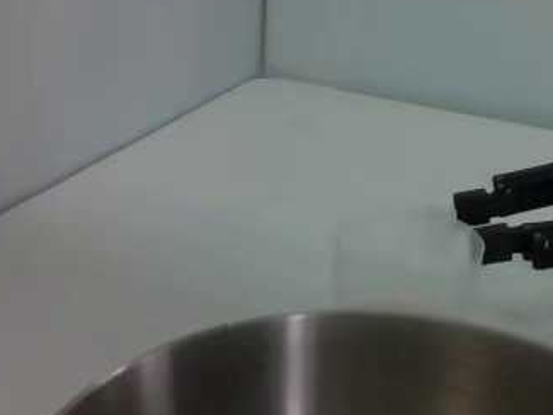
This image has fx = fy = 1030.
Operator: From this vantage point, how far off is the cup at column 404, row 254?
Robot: 62.2 centimeters
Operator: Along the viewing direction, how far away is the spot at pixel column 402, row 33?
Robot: 89.9 centimeters
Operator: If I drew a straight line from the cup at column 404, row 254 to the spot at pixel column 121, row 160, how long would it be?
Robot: 23.7 centimeters
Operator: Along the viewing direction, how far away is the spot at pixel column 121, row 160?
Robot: 75.3 centimeters
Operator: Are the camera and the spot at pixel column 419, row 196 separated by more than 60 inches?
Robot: no
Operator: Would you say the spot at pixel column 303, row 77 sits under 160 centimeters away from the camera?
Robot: yes
